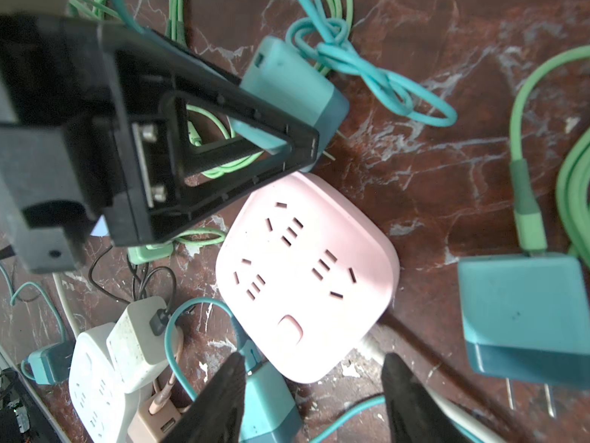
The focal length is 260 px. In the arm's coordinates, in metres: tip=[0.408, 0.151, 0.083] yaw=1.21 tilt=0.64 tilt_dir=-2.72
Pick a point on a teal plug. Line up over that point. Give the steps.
Teal plug: pixel (280, 79)
Going straight down, the gripper lands at: (345, 320)
Gap right in the picture ≈ -0.025 m
Gap up in the picture ≈ 0.110 m
Picture right, in the arm's axes = (cos(yaw), sin(yaw)) = (cos(1.21), sin(1.21)) = (0.353, 0.936)
Picture up, in the arm's axes = (-sin(yaw), cos(yaw)) = (-0.936, 0.353)
Move = gap right · picture right + gap up · picture up = -0.025 · (0.353, 0.936) + 0.110 · (-0.936, 0.353) = (-0.112, 0.015) m
New position = tip + move = (0.408, 0.151) + (-0.112, 0.015) = (0.296, 0.166) m
Length of the move = √((-0.112)² + 0.015²) = 0.113 m
Lined up already (within 0.02 m)? 0.113 ≥ 0.02, so no
